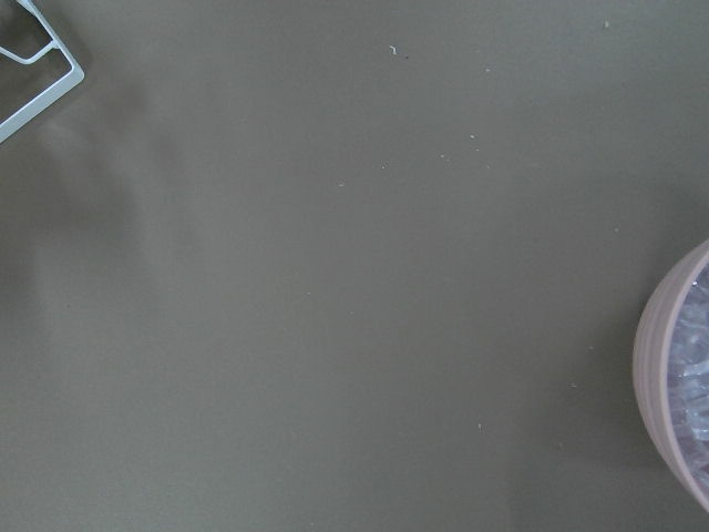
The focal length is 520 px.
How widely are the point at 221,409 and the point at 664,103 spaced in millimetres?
380

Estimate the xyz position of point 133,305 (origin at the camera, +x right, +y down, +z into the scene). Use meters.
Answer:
(-0.157, 0.026, 0.365)

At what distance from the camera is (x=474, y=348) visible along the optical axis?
35.9 centimetres

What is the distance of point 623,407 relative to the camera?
1.165 ft

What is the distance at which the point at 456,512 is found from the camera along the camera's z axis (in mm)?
355

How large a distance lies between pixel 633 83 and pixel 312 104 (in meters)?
0.228

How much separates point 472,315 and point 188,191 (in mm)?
219

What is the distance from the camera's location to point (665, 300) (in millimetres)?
277

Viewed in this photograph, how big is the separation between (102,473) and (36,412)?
64 mm

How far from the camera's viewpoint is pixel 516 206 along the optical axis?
0.363m

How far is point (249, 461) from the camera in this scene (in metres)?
0.359

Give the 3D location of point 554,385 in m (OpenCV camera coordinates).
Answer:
(0.138, 0.080, 0.357)

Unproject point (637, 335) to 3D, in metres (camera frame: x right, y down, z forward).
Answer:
(0.169, 0.040, 0.308)

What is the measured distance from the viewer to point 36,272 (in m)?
0.367

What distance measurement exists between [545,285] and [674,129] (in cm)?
14.4

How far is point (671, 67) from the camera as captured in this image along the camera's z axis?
1.198 ft

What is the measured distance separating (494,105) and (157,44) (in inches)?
9.70

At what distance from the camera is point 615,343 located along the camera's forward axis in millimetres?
357
